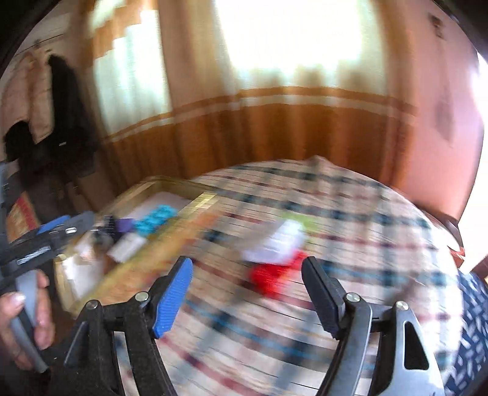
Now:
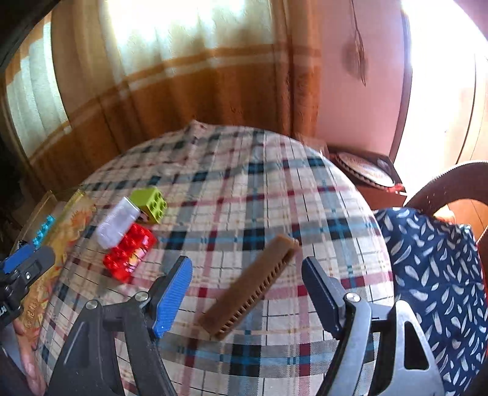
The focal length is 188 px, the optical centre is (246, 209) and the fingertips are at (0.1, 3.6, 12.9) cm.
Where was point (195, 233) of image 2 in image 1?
[341, 265]
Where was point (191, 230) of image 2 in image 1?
[339, 262]
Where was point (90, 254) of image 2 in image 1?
[218, 260]
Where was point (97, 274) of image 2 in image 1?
[230, 283]
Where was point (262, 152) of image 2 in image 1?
[387, 205]
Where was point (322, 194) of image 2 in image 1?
[429, 251]
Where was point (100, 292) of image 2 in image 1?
[233, 302]
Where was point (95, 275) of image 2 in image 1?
[227, 284]
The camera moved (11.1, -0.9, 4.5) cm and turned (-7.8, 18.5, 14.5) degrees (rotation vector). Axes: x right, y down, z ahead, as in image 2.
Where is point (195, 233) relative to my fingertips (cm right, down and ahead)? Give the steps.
Same point in image 1: (341, 265)
Lens distortion: too large to triangulate
Estimated depth ≈ 19.0 cm
Right of the camera ≈ -5.3 cm
Down from the camera ≈ 2.5 cm
Offset = (right, down, depth) − fingertips = (-5.3, 2.5, 19.0) − (0.1, 3.6, 12.9) = (-5.4, -1.1, 6.1) cm
Between the fingers? no
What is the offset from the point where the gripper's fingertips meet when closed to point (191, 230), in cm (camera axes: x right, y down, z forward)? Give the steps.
Same point in image 1: (339, 262)
Lens distortion: too large to triangulate
Estimated depth ≈ 19.4 cm
Right of the camera = (x − centre x) × depth / focal length = (191 − 246) × 19.4 / 188 = -5.7 cm
Down from the camera = (y − centre y) × depth / focal length = (230 − 209) × 19.4 / 188 = 2.2 cm
Offset = (right, down, depth) − fingertips = (-5.7, 2.2, 19.4) − (0.1, 3.6, 12.9) = (-5.8, -1.4, 6.5) cm
Between the fingers? no
